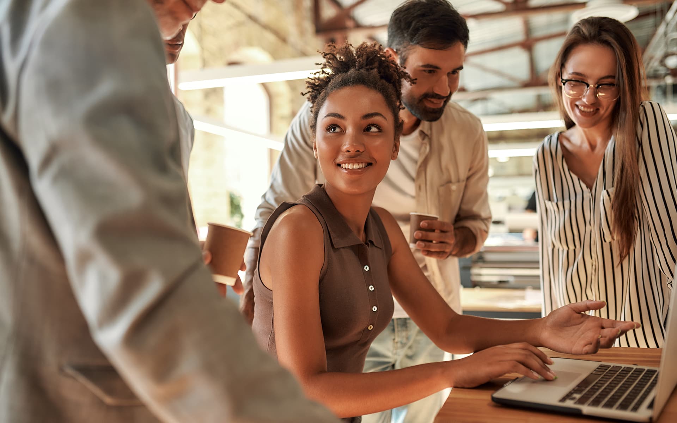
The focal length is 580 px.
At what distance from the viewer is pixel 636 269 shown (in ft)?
6.36

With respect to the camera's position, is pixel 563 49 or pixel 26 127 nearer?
pixel 26 127

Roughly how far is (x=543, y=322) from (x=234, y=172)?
907 centimetres

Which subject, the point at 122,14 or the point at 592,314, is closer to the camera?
the point at 122,14

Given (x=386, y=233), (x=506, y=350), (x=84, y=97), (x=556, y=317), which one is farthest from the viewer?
(x=386, y=233)

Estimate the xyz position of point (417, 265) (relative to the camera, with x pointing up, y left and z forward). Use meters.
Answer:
(-0.16, -0.24, 1.73)

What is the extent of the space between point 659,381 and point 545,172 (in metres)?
1.40

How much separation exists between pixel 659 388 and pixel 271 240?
831 millimetres

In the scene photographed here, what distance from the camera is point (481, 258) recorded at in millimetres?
4520

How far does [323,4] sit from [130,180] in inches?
454

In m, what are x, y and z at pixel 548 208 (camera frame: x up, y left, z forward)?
(0.01, -0.80, 2.21)

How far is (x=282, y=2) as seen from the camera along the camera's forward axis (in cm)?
1002

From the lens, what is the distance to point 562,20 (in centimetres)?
1284

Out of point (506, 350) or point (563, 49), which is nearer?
point (506, 350)

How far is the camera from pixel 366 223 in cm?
163

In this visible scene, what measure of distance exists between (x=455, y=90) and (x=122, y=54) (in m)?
1.82

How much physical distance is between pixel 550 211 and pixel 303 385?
1378mm

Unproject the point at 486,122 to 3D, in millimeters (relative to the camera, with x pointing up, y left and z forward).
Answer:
(464, -773, 3025)

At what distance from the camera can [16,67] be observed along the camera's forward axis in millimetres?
526

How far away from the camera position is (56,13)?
523 millimetres

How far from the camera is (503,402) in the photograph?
40.2 inches

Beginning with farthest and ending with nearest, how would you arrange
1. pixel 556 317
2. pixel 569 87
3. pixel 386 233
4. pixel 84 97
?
1. pixel 569 87
2. pixel 386 233
3. pixel 556 317
4. pixel 84 97

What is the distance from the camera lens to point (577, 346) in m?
1.34
